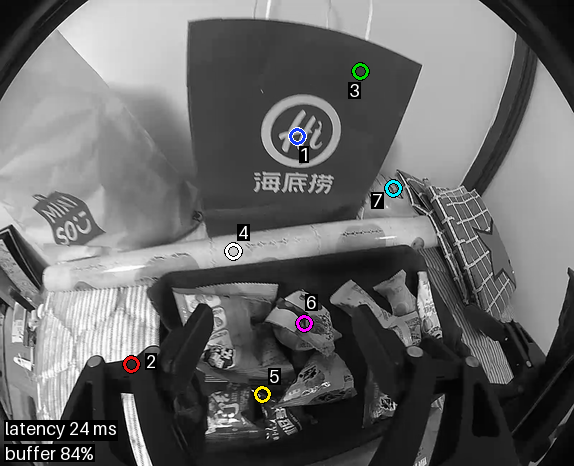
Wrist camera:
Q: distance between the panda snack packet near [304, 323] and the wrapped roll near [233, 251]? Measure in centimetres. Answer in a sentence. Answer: I'd say 11.8 cm.
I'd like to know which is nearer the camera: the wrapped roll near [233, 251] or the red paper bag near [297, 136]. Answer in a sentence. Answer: The closer one is the red paper bag.
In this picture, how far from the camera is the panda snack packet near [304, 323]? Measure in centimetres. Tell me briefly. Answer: Close to 16.2 cm.
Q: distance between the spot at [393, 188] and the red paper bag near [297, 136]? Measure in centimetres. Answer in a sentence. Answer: It's about 24.8 cm.
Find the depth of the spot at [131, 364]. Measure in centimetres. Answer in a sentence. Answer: It's about 5.9 cm away.
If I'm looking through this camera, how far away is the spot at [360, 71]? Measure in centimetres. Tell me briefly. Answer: About 14.8 cm from the camera.
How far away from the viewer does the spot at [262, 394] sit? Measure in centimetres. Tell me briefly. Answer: Roughly 16.1 cm.
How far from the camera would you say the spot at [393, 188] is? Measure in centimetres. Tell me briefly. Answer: Close to 36.5 cm.
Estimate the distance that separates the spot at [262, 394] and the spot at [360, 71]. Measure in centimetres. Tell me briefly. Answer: Roughly 30.9 cm in a straight line.
